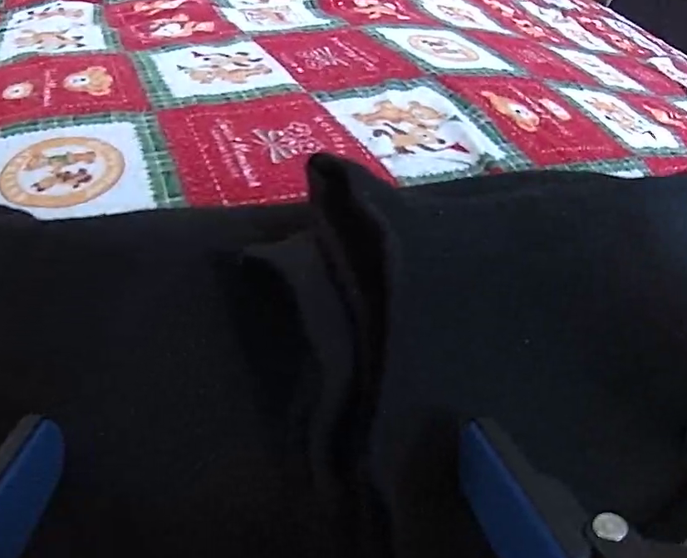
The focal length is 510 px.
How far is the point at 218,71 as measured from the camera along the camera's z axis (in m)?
0.27

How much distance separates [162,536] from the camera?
94 mm

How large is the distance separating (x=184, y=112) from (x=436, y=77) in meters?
0.16

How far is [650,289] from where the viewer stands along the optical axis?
175mm

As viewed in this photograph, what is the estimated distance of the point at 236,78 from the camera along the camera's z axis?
0.27 meters

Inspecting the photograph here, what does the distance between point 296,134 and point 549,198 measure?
11.7cm

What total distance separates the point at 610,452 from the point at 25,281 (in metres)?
0.18

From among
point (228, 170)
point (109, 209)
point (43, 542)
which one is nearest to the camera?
point (43, 542)

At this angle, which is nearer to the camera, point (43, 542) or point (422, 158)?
point (43, 542)

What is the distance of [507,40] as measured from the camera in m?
0.40

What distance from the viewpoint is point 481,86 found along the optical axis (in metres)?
0.30

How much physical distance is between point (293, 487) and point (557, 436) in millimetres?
77

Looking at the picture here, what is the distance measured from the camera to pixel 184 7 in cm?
36.7

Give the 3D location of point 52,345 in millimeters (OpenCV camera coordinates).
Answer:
(-71, 17, 110)

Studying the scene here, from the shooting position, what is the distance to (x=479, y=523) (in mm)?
109

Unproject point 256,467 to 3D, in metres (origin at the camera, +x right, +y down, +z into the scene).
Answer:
(-0.019, 0.044, 0.111)

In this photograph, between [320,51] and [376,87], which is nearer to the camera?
[376,87]

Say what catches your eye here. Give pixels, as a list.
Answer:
- black bag (678,3)
